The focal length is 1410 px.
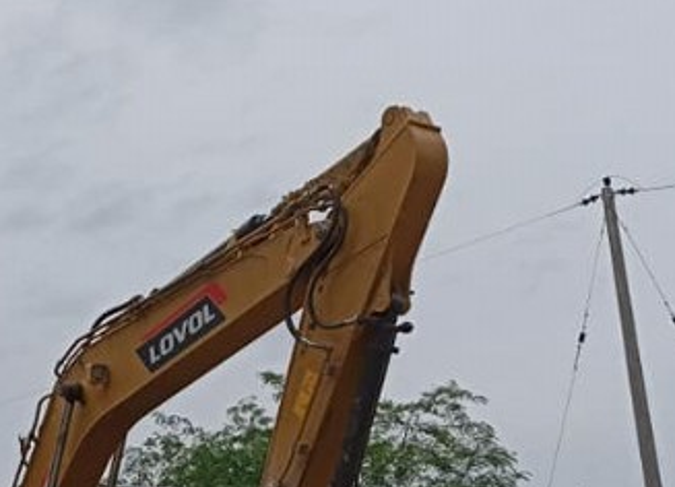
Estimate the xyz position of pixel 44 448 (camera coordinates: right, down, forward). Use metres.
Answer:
(-2.24, 1.58, 10.66)

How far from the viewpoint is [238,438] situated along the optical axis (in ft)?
62.4

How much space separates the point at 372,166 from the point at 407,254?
0.64 meters

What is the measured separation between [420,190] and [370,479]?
863cm

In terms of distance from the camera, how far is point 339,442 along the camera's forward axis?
29.4ft

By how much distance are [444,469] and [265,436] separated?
2.94 meters

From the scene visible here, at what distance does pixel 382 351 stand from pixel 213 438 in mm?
10873

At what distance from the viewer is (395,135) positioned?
903 centimetres

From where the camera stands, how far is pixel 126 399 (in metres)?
10.1

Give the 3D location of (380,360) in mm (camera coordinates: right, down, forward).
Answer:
(263, 731, 8923)

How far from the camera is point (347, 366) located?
29.3 feet

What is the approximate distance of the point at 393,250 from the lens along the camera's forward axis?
29.1ft

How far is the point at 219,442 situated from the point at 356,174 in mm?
10569

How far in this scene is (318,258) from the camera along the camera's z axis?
30.3ft

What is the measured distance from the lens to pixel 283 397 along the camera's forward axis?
9.31 meters

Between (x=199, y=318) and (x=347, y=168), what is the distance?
1.54m

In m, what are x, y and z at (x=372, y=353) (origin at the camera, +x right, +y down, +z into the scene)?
(0.21, 0.69, 8.91)

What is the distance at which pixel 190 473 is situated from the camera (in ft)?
61.9
